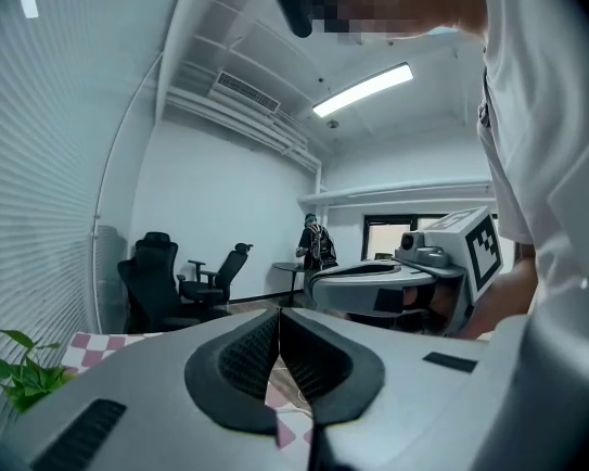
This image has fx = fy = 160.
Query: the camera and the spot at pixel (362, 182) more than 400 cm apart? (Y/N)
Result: N
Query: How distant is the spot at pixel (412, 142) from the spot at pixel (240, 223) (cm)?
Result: Straight line: 314 cm.
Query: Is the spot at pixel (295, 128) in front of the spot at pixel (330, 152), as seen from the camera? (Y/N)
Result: Y
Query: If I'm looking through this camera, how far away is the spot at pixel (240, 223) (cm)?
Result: I'd say 250 cm.
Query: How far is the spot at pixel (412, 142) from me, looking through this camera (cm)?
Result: Close to 217 cm.
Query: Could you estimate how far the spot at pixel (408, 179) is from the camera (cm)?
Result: I'd estimate 227 cm.
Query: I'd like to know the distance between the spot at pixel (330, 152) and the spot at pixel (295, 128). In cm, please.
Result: ~94 cm
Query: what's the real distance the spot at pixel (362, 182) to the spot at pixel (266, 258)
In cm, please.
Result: Somewhere around 223 cm.
